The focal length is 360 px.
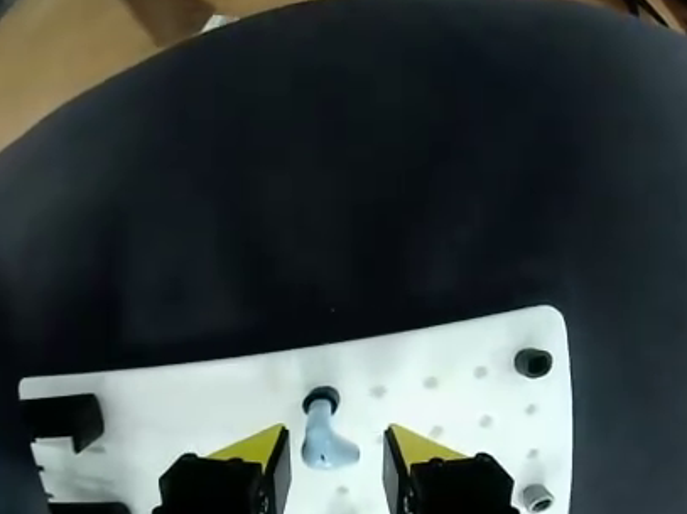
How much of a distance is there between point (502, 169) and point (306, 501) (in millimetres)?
163

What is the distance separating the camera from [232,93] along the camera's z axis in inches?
6.40

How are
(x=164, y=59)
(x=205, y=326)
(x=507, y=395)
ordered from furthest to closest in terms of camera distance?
(x=164, y=59) > (x=205, y=326) > (x=507, y=395)

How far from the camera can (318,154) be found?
15.1cm

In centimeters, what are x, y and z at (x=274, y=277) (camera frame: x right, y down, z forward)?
(-2.8, 0.8, 14.3)

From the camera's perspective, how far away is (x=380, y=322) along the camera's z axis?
0.445ft

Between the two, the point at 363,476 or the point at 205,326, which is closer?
the point at 363,476

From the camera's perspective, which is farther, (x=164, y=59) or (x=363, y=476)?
(x=164, y=59)

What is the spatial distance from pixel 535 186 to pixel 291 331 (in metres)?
0.121

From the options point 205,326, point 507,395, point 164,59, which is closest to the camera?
point 507,395

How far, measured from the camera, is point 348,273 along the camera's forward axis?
14.0 cm

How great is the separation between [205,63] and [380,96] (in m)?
0.102

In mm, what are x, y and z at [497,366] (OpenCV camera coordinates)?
(58, 41, 122)

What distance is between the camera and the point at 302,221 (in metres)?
0.146

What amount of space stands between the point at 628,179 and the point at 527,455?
142 millimetres

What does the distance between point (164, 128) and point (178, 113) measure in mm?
11

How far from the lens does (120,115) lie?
17.1 centimetres

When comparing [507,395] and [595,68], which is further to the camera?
[595,68]

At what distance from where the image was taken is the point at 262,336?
139 mm

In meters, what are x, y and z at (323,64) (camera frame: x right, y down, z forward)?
(-0.010, -0.096, 0.160)

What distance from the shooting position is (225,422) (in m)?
0.129

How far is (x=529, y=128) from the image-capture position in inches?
5.65

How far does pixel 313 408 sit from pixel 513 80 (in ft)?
0.572
